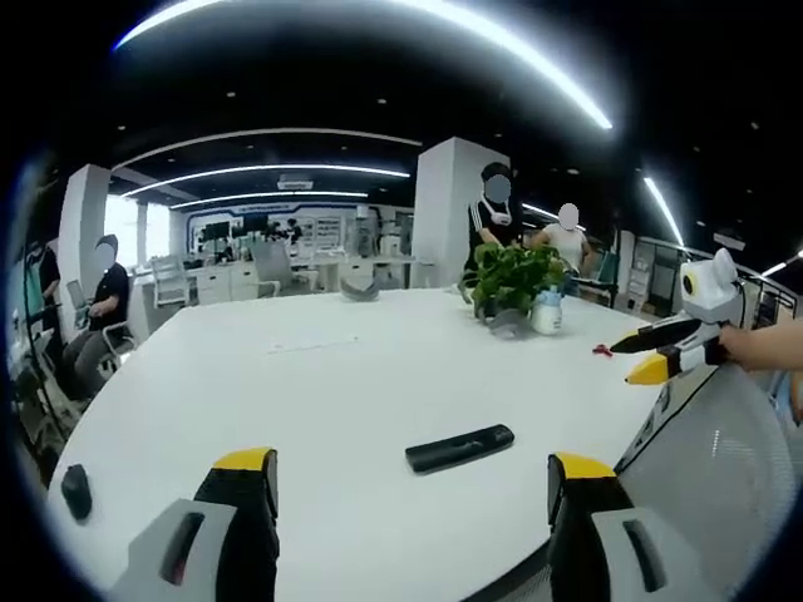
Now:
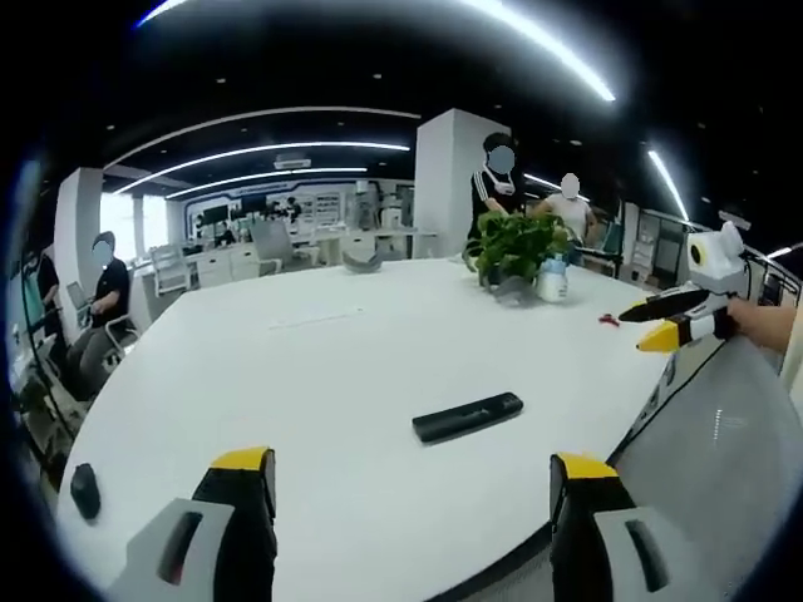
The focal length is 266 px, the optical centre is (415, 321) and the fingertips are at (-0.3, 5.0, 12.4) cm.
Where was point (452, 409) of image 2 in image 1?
[445, 440]
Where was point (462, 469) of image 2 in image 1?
[454, 498]
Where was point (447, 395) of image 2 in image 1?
[439, 425]
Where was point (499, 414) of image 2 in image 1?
[492, 446]
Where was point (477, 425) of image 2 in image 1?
[469, 456]
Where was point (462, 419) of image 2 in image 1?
[454, 450]
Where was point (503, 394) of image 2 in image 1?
[495, 426]
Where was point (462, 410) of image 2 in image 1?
[454, 441]
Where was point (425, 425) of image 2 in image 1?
[418, 455]
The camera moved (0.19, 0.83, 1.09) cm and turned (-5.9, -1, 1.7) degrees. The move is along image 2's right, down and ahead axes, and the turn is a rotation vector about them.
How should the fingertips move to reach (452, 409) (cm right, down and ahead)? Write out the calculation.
Match in image 1: (445, 440)
Lens distortion: small
Without the rotation = (445, 440) rotated by (5.9, 1, -1.7) degrees = (451, 408)
Parallax in x = 451 - 452 = -1 px, too small to triangulate
Depth ~ 32.4 cm
Right of the camera ~ 4.7 cm
Down from the camera ~ 11.1 cm
From the fingertips = (right, down, depth) - fingertips = (4.7, 11.1, 32.4) - (-0.3, 5.0, 12.4) = (5.0, 6.1, 20.0) cm
Between the fingers? no
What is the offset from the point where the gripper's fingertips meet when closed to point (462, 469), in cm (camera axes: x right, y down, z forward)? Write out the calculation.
Match in image 1: (454, 498)
Lens distortion: too large to triangulate
Depth ~ 25.4 cm
Right of the camera ~ 5.1 cm
Down from the camera ~ 16.1 cm
From the fingertips = (right, down, depth) - fingertips = (5.1, 16.1, 25.4) - (-0.3, 5.0, 12.4) = (5.4, 11.1, 13.0) cm
Between the fingers? no
